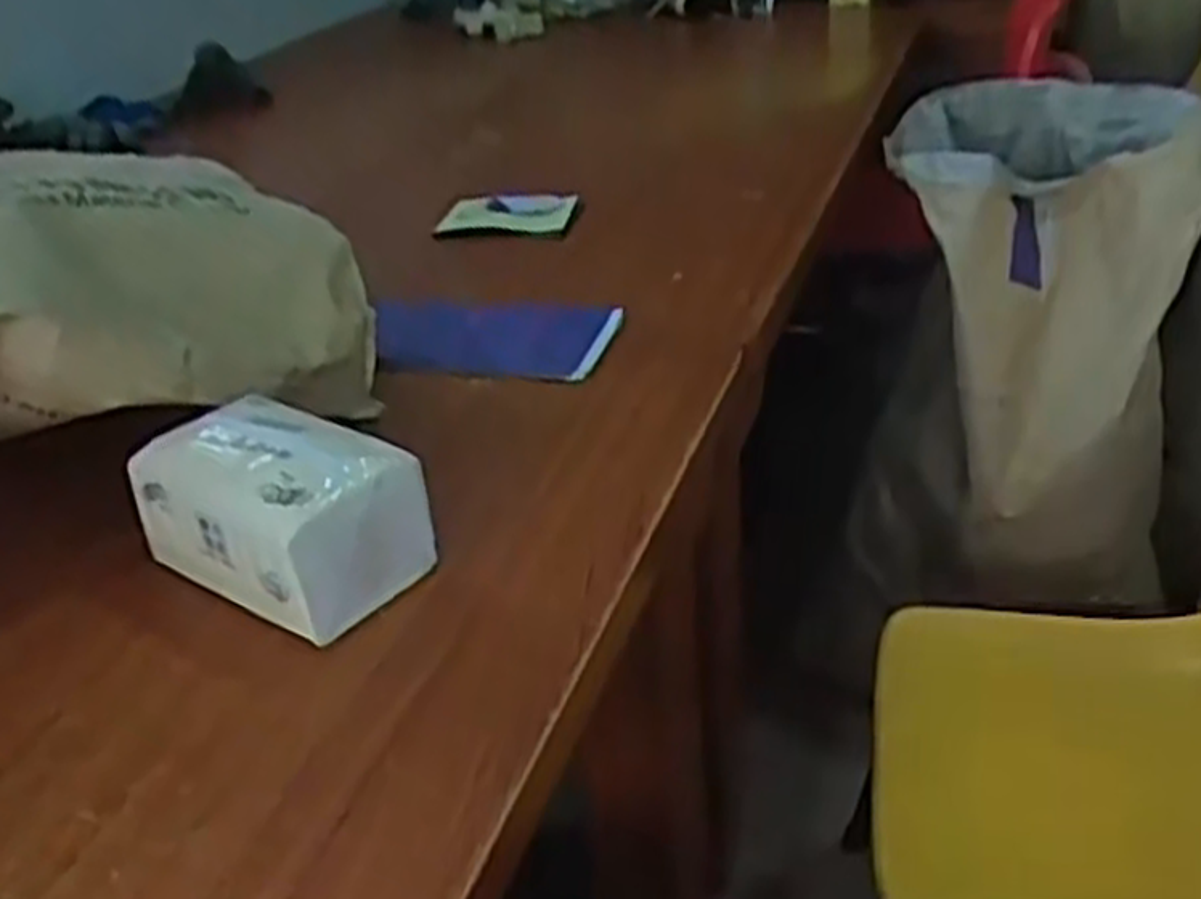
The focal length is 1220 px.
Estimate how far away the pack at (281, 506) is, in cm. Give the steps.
Opposite edges: (151, 440), (421, 578)
Physical span: about 15.8 cm
Span in pixels = sqrt((421 - 151)^2 + (578 - 440)^2) = 303 px
Distance = focal length * physical span / span in pixels = 1220 * 15.8 / 303 = 63.6 cm
